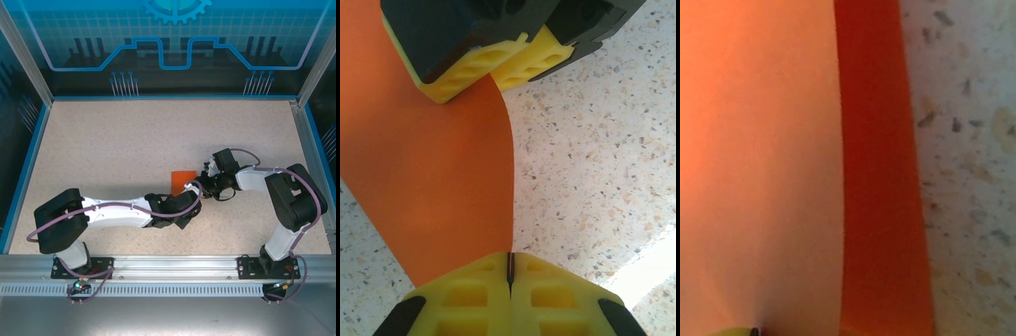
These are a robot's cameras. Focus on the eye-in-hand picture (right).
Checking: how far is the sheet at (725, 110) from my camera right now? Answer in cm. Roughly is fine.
Depth: 9 cm.
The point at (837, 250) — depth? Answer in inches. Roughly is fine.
I'd say 3 in.
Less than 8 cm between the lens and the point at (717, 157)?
no
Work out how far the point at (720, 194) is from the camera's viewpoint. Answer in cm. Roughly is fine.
10 cm or so.
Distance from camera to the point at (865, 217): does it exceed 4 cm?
yes
